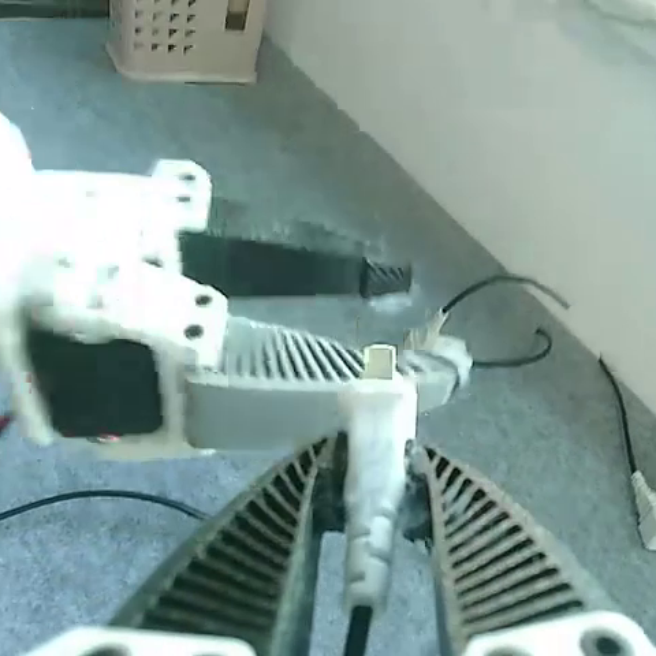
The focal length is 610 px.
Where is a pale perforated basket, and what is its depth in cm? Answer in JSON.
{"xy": [161, 40], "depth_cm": 58.3}
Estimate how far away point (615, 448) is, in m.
0.513
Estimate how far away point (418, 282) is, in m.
0.549
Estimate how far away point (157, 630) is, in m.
0.076
